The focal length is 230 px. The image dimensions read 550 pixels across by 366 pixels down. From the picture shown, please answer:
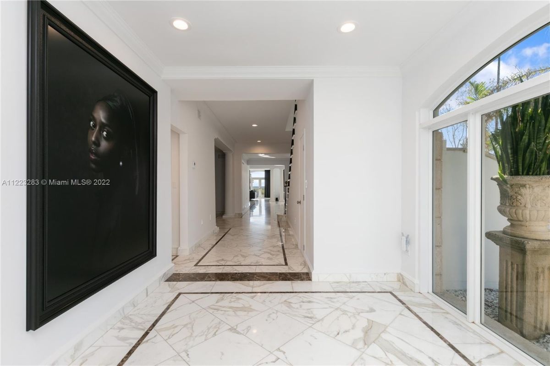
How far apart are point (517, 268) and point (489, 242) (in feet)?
0.85

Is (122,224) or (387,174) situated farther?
(387,174)

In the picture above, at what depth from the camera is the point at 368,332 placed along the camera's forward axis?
198 cm

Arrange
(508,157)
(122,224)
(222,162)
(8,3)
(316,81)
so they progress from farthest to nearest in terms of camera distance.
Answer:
(222,162) → (316,81) → (122,224) → (508,157) → (8,3)

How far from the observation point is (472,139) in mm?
2062

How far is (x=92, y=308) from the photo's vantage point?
74.3 inches

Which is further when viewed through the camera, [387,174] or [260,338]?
[387,174]

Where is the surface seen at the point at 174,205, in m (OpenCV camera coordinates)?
(-1.79, 0.40, 4.13)

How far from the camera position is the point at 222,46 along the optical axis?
250 centimetres

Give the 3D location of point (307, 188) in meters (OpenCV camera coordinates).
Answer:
(0.49, 0.08, 3.52)

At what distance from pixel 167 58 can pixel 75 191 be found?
1.91 m

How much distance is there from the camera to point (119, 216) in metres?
2.17

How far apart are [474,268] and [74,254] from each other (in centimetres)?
324

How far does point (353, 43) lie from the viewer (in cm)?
246

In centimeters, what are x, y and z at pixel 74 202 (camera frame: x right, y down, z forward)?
(-143, 14, 165)

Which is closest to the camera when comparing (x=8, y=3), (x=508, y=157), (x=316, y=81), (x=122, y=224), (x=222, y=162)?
(x=8, y=3)

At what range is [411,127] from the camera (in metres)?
2.84

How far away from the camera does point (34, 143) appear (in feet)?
4.44

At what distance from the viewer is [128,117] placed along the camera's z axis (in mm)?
2285

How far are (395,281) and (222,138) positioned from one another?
5.61 metres

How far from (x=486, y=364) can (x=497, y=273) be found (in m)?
0.71

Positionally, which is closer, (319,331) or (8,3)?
(8,3)

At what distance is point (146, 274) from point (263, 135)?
5851 millimetres
